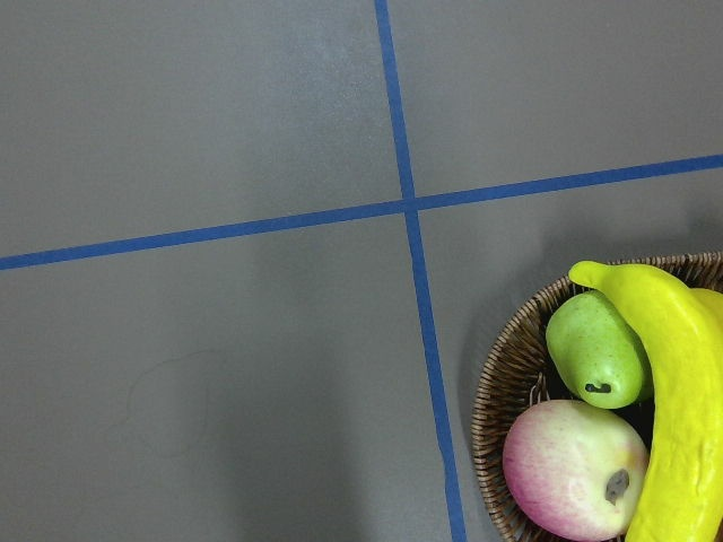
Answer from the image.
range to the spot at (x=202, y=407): 15.3 in.
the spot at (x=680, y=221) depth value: 15.4 in.
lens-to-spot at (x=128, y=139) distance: 16.6 in.
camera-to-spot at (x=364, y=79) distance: 16.5 in.
